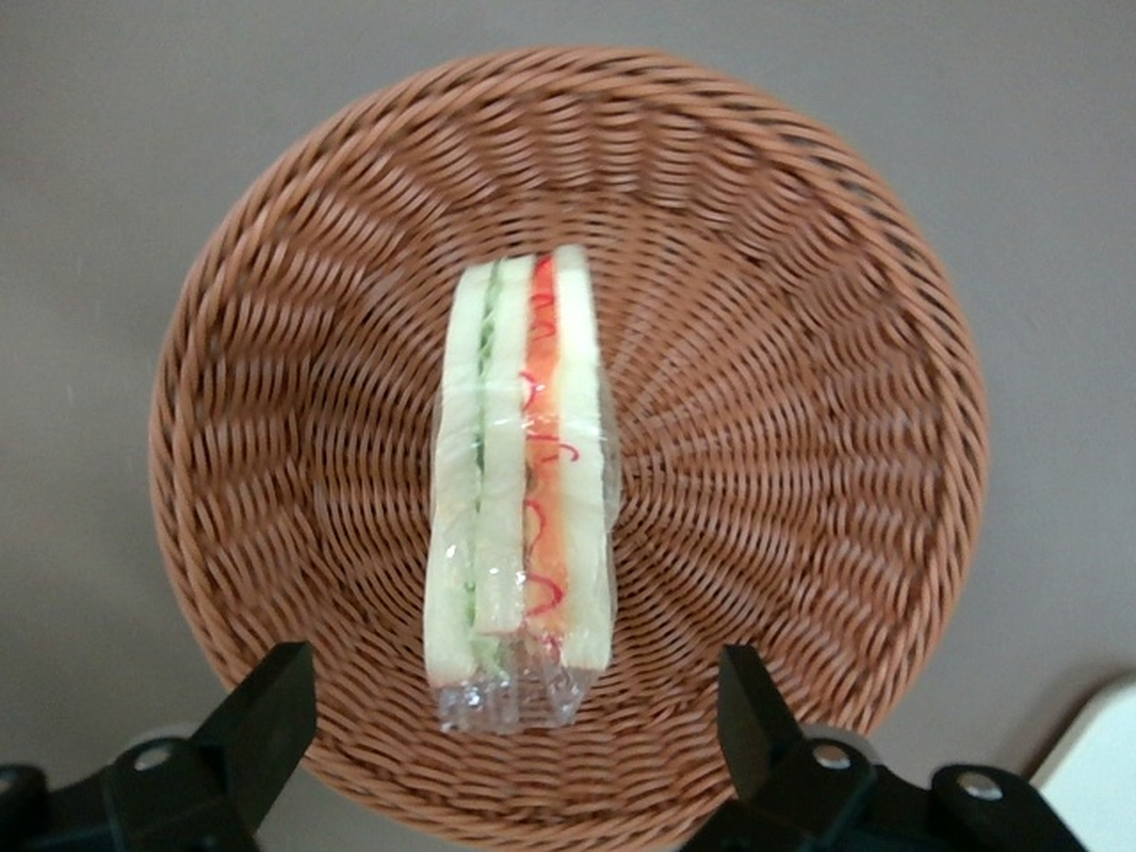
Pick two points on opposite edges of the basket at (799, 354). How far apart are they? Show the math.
Real span ≈ 29.1 cm
Edges: (205, 652), (922, 237)
Span in pixels = √((922 − 205)² + (652 − 237)²) = 828 px
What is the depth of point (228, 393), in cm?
24.9
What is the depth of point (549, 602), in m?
0.178
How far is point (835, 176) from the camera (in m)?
0.222
